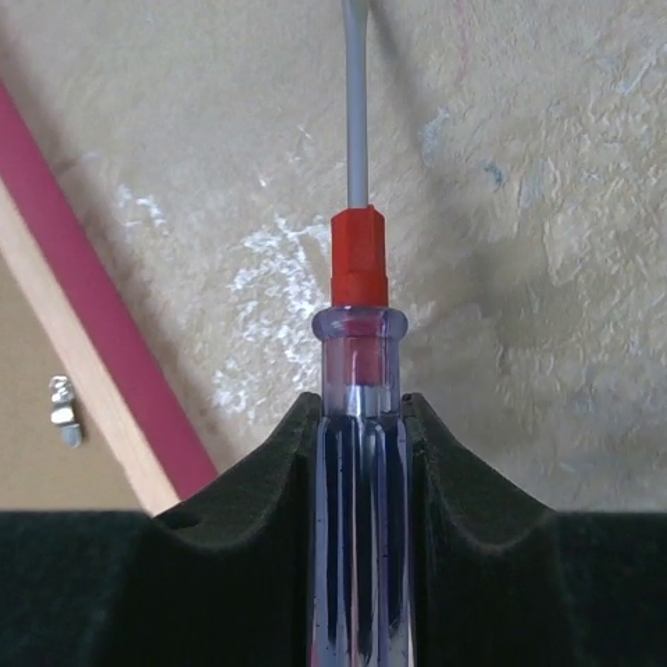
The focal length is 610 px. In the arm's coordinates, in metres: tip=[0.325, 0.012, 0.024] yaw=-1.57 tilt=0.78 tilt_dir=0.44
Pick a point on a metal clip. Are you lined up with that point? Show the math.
Metal clip: at (61, 389)
Where the gripper would land, going straight down: (388, 387)
Gap right in the image ≈ -0.111 m
Gap up in the image ≈ -0.010 m
Image right, in the arm's axes = (cos(yaw), sin(yaw)) = (cos(-1.57), sin(-1.57)) = (0.001, -1.000)
Image up, in the arm's axes = (-sin(yaw), cos(yaw)) = (1.000, 0.001)
Move = gap right * image right + gap up * image up = -0.111 * (0.001, -1.000) + (-0.010) * (1.000, 0.001) = (-0.010, 0.111) m
Goal = tip + move = (0.325, 0.012) + (-0.010, 0.111) = (0.315, 0.123) m
Length of the move = sqrt((-0.010)^2 + 0.111^2) = 0.111 m
Lined up (within 0.02 m)? 0.111 >= 0.02, so no
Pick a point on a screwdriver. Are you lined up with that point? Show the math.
Screwdriver: at (360, 614)
Where the gripper would land, going straight down: (388, 387)
Gap right in the image ≈ 0.018 m (measured parallel to the ground, though from here the point appears left of the landing spot)
Gap up in the image ≈ -0.025 m
Image right, in the arm's axes = (cos(yaw), sin(yaw)) = (cos(-1.57), sin(-1.57)) = (0.001, -1.000)
Image up, in the arm's axes = (-sin(yaw), cos(yaw)) = (1.000, 0.001)
Move = gap right * image right + gap up * image up = 0.018 * (0.001, -1.000) + (-0.025) * (1.000, 0.001) = (-0.025, -0.018) m
Goal = tip + move = (0.325, 0.012) + (-0.025, -0.018) = (0.300, -0.006) m
Length of the move = sqrt((-0.025)^2 + (-0.018)^2) = 0.031 m
Lined up (within 0.02 m)? 0.031 >= 0.02, so no
